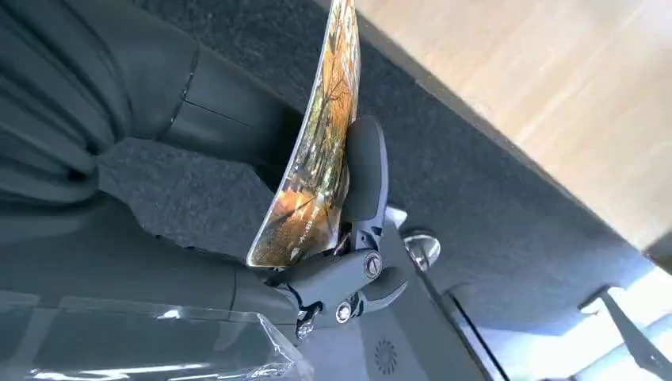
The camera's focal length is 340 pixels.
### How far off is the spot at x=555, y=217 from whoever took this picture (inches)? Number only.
73.1

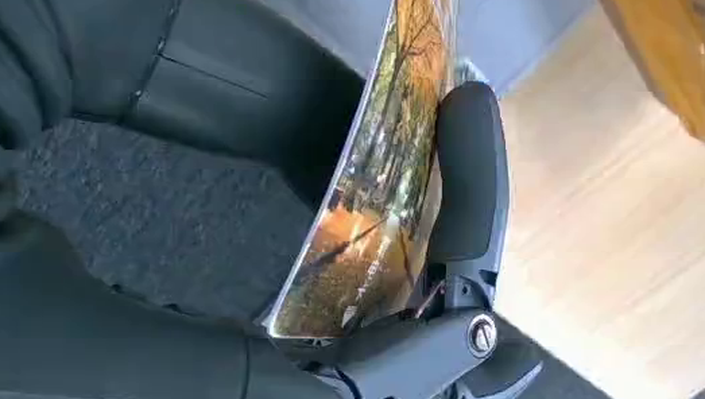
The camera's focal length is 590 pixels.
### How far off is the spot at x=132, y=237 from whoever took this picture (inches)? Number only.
45.2

